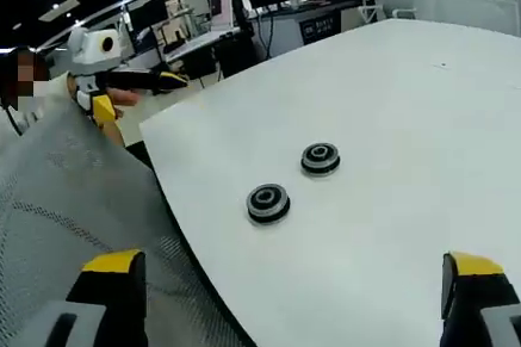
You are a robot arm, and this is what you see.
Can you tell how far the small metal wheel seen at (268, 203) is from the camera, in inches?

Around 9.3 in.

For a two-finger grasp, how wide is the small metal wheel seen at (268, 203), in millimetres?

Around 42 mm.

